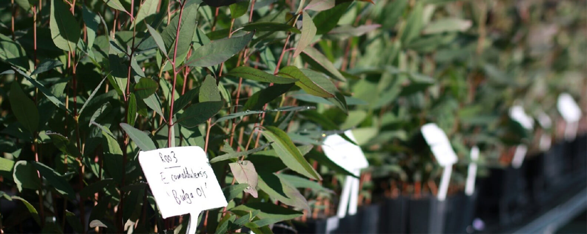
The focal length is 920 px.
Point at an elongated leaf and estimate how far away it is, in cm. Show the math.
Location: (259, 76)
Endpoints: (228, 72), (297, 80)
Size in pixels = sqrt((297 - 228)^2 + (80 - 72)^2) = 69 px
Actual size: about 7.4 cm
Distance from the camera = focal length * actual size / size in pixels = 920 * 7.4 / 69 = 98.7 cm
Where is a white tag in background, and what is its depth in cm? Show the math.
Location: (349, 164)
Endpoints: (344, 131), (351, 214)
Size in pixels = sqrt((351 - 344)^2 + (214 - 131)^2) = 83 px
Actual size: about 11.8 cm
Distance from the camera = focal length * actual size / size in pixels = 920 * 11.8 / 83 = 130.8 cm
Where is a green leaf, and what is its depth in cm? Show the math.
Location: (267, 211)
Endpoints: (231, 209), (301, 214)
Size in pixels = sqrt((301 - 231)^2 + (214 - 209)^2) = 70 px
Actual size: about 8.1 cm
Distance from the camera = focal length * actual size / size in pixels = 920 * 8.1 / 70 = 106.5 cm
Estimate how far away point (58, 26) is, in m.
0.940
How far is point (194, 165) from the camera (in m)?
0.935
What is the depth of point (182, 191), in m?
0.914
